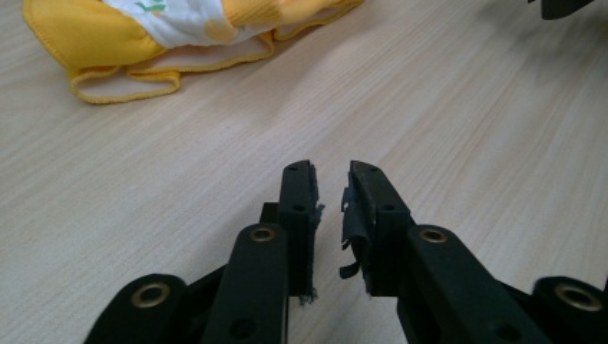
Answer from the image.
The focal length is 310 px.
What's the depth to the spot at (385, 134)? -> approximately 16.2 cm
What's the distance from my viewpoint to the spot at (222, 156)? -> approximately 14.2 cm
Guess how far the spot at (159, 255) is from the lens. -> approximately 11.7 cm
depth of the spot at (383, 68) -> approximately 18.8 cm
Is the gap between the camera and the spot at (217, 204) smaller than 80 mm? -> no
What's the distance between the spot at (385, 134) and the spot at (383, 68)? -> approximately 5.1 cm
